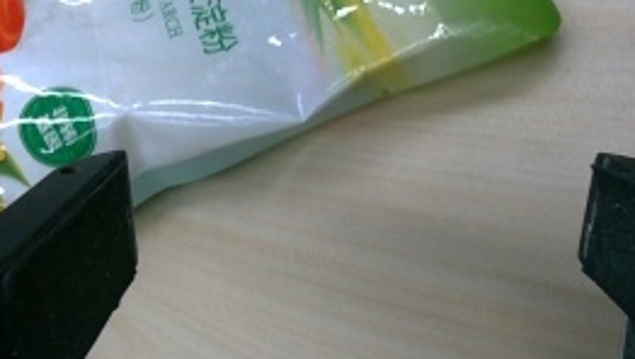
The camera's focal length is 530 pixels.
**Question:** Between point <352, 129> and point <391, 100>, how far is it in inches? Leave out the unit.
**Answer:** 0.6

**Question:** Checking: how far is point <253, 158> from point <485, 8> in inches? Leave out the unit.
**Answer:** 3.4

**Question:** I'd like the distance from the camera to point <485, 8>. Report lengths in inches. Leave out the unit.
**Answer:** 5.5

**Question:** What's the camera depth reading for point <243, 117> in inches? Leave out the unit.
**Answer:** 6.1

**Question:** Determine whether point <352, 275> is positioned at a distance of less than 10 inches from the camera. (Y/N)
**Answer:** Y.

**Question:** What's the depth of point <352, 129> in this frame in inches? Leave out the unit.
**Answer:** 6.6

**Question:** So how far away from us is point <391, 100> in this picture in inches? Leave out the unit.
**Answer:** 6.4

